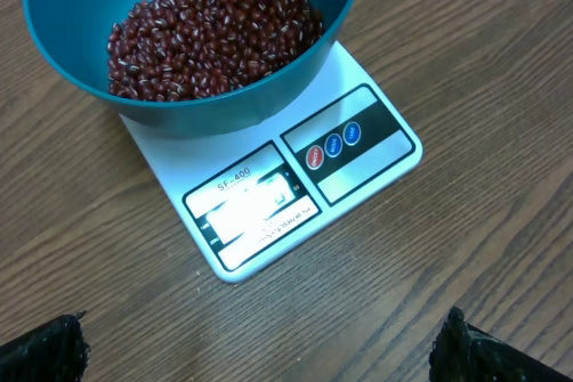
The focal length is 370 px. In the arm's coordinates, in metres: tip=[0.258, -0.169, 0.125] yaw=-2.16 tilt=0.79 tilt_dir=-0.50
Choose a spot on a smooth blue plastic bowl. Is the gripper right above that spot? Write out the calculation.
Smooth blue plastic bowl: at (71, 24)
Where the gripper would land: (282, 336)
Gap right in the image: about -0.114 m
Gap up in the image: about 0.165 m
Image right, in the arm's axes = (cos(yaw), sin(yaw)) = (cos(-2.16), sin(-2.16)) = (-0.556, -0.831)
Image up, in the arm's axes = (-sin(yaw), cos(yaw)) = (0.831, -0.556)
Move = gap right * image right + gap up * image up = -0.114 * (-0.556, -0.831) + 0.165 * (0.831, -0.556) = (0.200, 0.003) m
Target = tip + move = (0.258, -0.169) + (0.200, 0.003) = (0.458, -0.166) m
Distance to move = sqrt(0.200^2 + 0.003^2) = 0.200 m
Lined up (within 0.02 m)? 0.200 >= 0.02, so no
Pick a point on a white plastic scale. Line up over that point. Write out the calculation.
White plastic scale: at (279, 176)
Where the gripper would land: (282, 336)
Gap right in the image: about -0.001 m
Gap up in the image: about 0.095 m
Image right, in the arm's axes = (cos(yaw), sin(yaw)) = (cos(-2.16), sin(-2.16)) = (-0.556, -0.831)
Image up, in the arm's axes = (-sin(yaw), cos(yaw)) = (0.831, -0.556)
Move = gap right * image right + gap up * image up = -0.001 * (-0.556, -0.831) + 0.095 * (0.831, -0.556) = (0.080, -0.052) m
Target = tip + move = (0.258, -0.169) + (0.080, -0.052) = (0.338, -0.221) m
Distance to move = sqrt(0.080^2 + (-0.052)^2) = 0.095 m
Lined up to begin with (within 0.02 m)? 0.095 >= 0.02, so no
